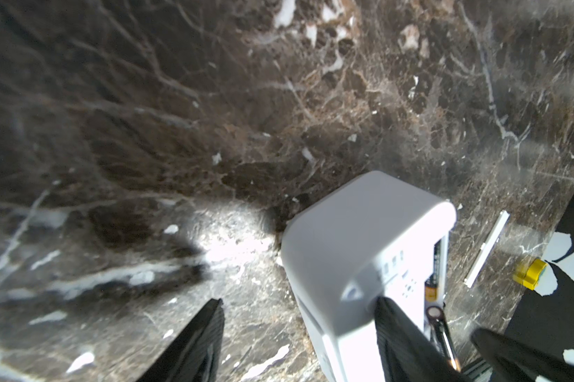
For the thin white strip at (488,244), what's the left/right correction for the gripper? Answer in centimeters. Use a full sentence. Measured sideways from the fingers, the position of the thin white strip at (488,244) is 23 centimeters to the right.
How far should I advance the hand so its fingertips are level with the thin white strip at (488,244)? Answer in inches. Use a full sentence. Looking down the gripper's axis, the fingertips are behind the thin white strip at (488,244) by 6 inches.
